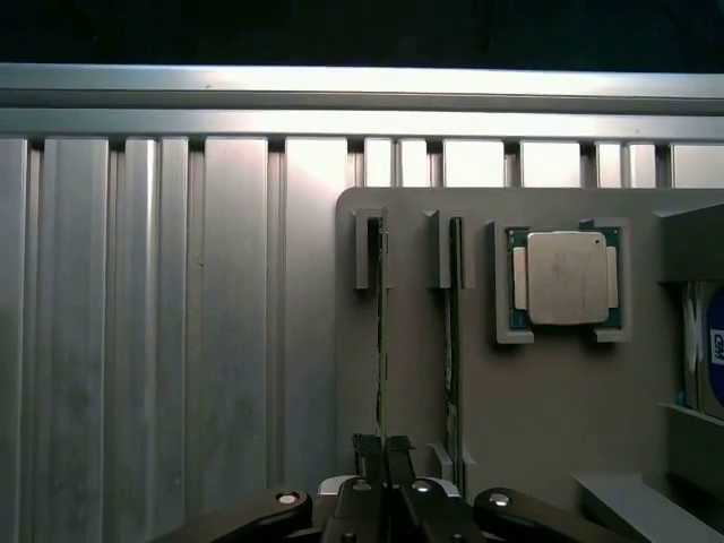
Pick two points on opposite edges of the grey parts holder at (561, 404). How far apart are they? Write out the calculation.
True span: about 16.9 cm
Edge pixels: (336, 348), (681, 348)
Apparent span = 681 - 336 = 345 px
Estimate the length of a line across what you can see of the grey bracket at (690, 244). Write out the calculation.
True span: about 3.2 cm
Edge pixels: (690, 210), (692, 280)
Apparent span = sqrt((692 - 690)^2 + (280 - 210)^2) = 70 px
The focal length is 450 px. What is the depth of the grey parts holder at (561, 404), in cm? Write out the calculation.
Depth = focal length * true span / apparent span = 450 * 16.9 / 345 = 22.0 cm
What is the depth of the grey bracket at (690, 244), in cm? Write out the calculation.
Depth = focal length * true span / apparent span = 450 * 3.2 / 70 = 20.6 cm
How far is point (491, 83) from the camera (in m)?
0.228
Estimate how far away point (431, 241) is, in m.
0.209
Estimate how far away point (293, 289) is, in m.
0.220
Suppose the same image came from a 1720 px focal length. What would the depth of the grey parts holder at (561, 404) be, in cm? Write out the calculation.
Depth = focal length * true span / apparent span = 1720 * 16.9 / 345 = 84.3 cm
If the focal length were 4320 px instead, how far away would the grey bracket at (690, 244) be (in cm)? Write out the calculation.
Depth = focal length * true span / apparent span = 4320 * 3.2 / 70 = 197.5 cm
